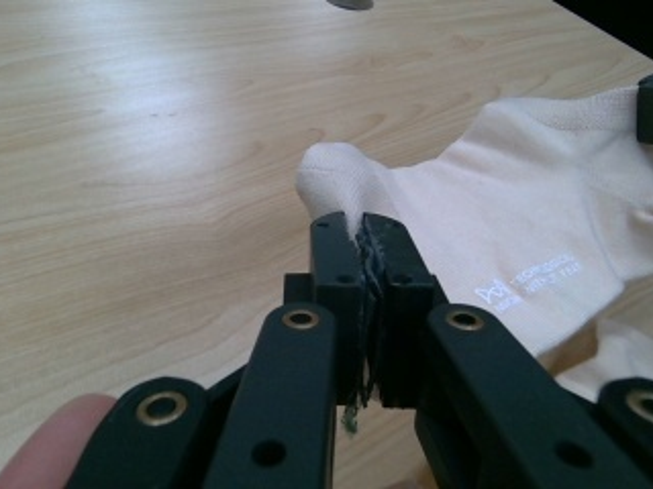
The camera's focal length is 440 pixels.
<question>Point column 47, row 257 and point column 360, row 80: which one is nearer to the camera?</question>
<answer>point column 47, row 257</answer>
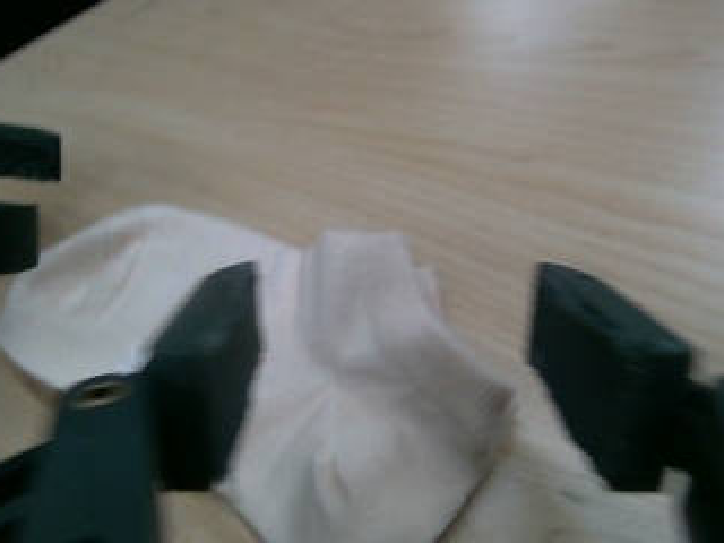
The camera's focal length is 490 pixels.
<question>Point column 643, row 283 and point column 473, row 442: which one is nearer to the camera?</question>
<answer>point column 473, row 442</answer>
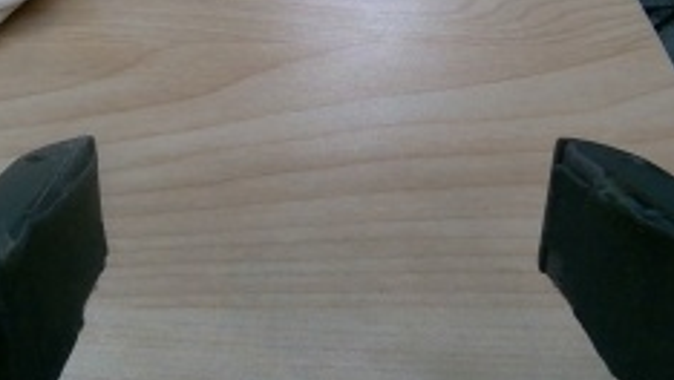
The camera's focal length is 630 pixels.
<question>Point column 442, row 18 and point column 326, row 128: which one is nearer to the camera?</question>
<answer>point column 326, row 128</answer>
